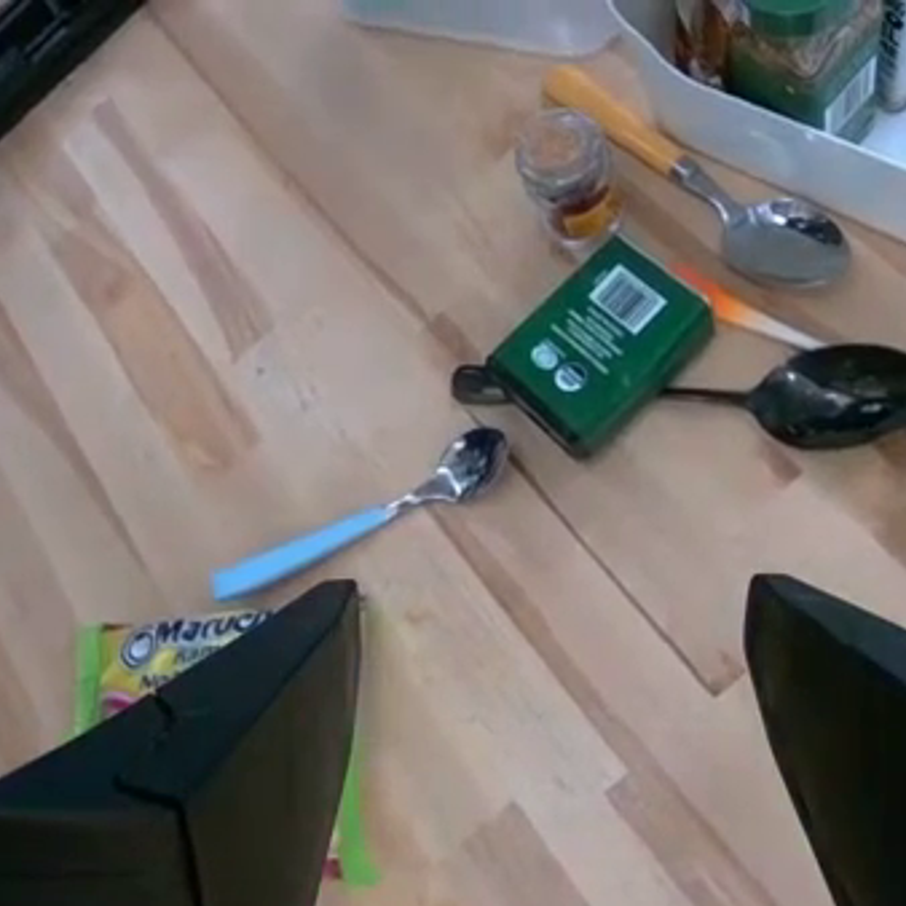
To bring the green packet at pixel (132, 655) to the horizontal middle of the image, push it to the right.
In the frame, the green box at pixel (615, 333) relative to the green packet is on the right.
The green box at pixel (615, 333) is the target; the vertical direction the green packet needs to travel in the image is up.
